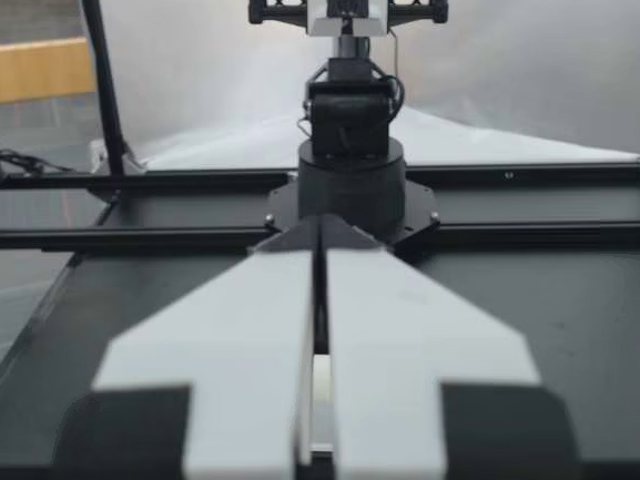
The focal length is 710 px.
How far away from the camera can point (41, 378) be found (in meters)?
0.613

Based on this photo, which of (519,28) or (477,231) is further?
(519,28)

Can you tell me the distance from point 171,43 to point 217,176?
0.978ft

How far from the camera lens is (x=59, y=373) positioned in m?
0.621

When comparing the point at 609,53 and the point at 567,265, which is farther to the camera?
the point at 609,53

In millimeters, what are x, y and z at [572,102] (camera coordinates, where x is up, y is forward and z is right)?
(229, 1177, 420)

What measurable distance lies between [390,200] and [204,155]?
47.8cm

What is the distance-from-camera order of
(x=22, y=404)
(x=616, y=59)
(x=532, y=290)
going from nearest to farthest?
(x=22, y=404) < (x=532, y=290) < (x=616, y=59)

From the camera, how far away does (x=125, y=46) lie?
111.6 centimetres

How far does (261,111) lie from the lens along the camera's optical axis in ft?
4.096

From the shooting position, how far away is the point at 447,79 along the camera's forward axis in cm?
126.6

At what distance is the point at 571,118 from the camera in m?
1.189

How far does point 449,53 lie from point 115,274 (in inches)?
29.43

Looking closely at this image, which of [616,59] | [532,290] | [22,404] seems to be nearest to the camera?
[22,404]

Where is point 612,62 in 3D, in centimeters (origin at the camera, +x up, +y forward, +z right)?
(28.1, 112.3, 46.3)

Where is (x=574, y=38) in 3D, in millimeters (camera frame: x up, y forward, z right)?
(323, 1135, 406)

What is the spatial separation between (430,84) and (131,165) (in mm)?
563

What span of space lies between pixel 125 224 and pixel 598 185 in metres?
0.630

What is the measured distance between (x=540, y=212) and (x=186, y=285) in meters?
0.453

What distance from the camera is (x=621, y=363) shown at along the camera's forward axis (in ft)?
2.023

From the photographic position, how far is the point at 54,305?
0.718 meters

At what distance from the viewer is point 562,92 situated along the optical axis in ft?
3.869

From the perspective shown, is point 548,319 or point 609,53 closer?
point 548,319
